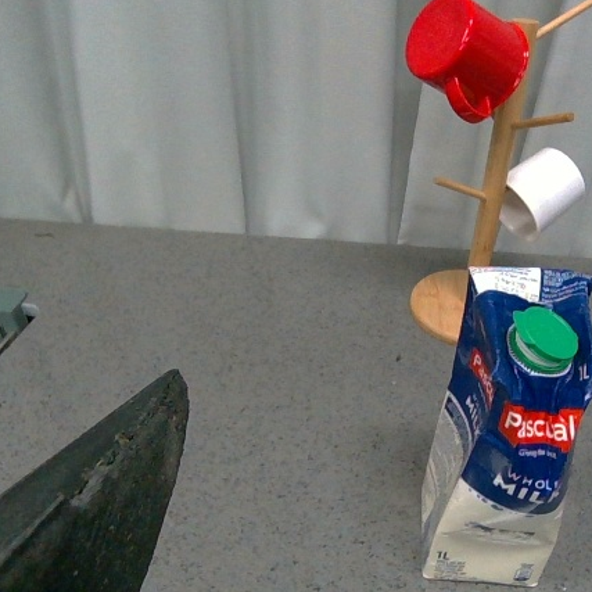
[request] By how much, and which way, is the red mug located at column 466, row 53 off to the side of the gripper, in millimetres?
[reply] 64 mm to the right
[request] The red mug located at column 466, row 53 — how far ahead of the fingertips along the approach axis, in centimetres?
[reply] 34.6 cm
